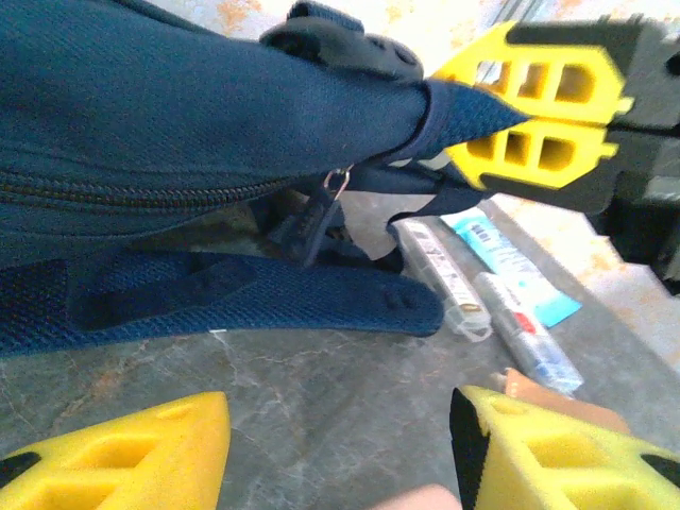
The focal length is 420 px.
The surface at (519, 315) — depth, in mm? approx. 368 millimetres
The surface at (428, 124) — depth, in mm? approx. 115 millimetres
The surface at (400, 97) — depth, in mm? approx. 107 millimetres
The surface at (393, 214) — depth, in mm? approx. 451 millimetres
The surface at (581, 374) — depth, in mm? approx. 384 millimetres
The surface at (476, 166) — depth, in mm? approx. 143 millimetres
